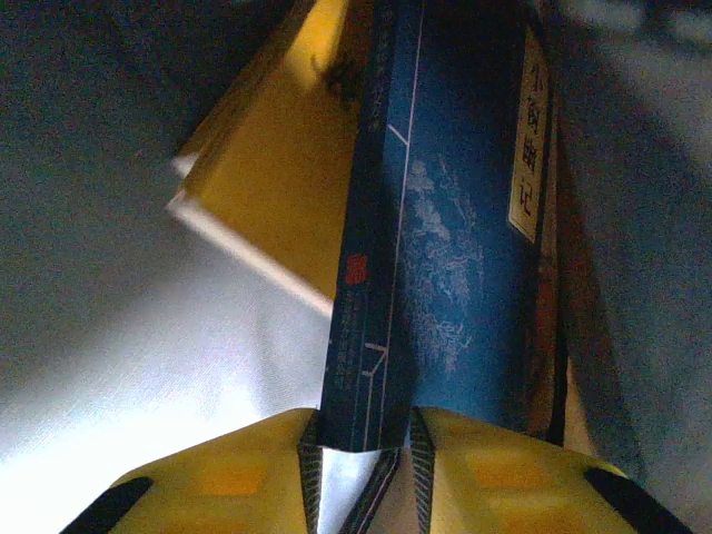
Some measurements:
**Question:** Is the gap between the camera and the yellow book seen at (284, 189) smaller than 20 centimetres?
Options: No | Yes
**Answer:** Yes

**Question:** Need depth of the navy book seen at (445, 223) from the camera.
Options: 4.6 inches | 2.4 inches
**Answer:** 4.6 inches

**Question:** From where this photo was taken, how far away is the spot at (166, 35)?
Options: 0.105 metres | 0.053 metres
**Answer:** 0.105 metres

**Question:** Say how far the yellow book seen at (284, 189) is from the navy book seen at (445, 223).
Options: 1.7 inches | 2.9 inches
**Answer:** 1.7 inches

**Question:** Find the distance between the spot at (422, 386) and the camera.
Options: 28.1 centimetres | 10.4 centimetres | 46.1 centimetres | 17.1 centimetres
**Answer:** 10.4 centimetres

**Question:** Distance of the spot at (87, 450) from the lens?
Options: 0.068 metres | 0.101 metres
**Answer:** 0.101 metres

